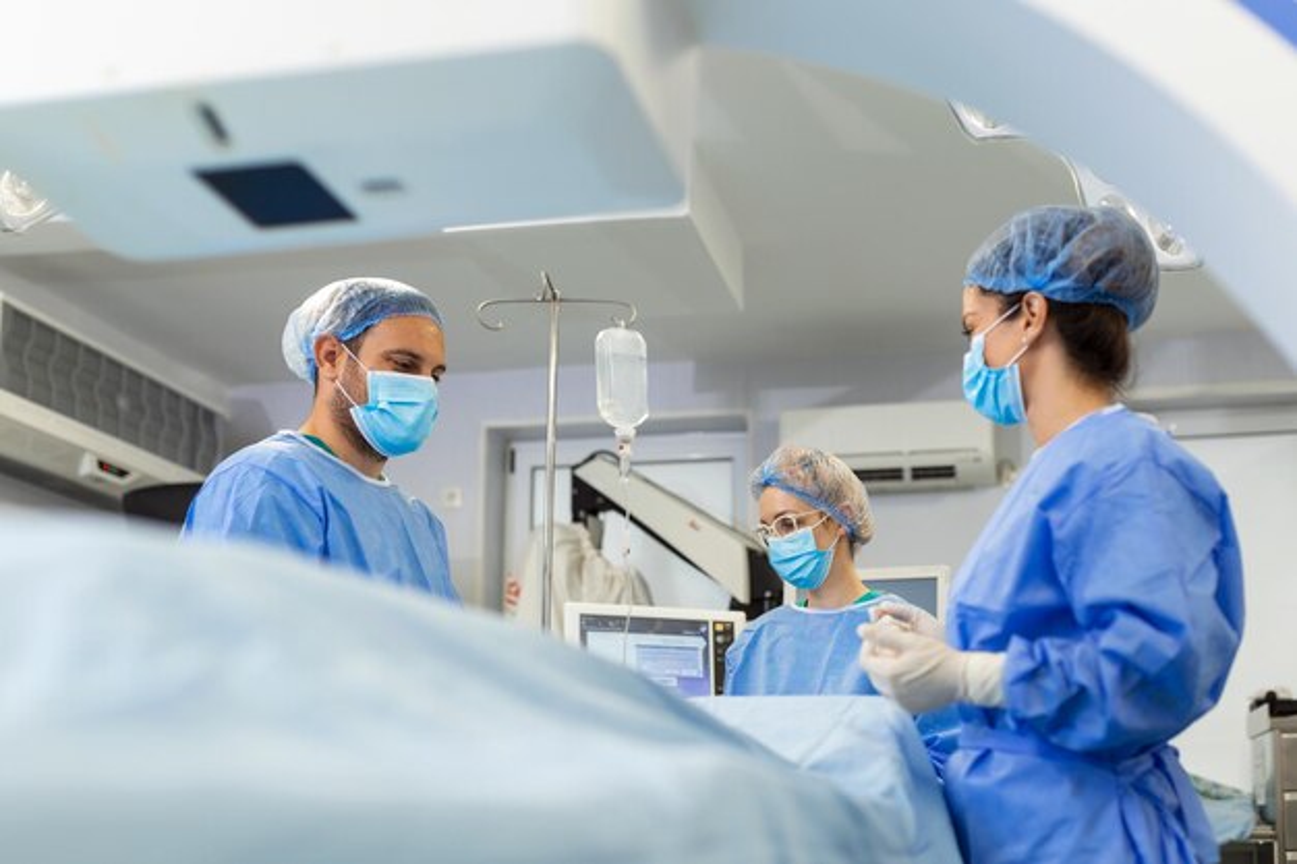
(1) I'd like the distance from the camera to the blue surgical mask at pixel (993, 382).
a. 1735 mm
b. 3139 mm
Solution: b
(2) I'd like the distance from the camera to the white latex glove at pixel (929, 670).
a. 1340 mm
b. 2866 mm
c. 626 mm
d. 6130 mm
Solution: b
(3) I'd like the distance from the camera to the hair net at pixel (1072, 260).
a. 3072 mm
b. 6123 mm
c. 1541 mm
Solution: a
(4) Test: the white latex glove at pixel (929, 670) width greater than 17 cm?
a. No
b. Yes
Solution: a
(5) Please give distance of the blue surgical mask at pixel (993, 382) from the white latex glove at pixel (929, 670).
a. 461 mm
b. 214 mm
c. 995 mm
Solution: a
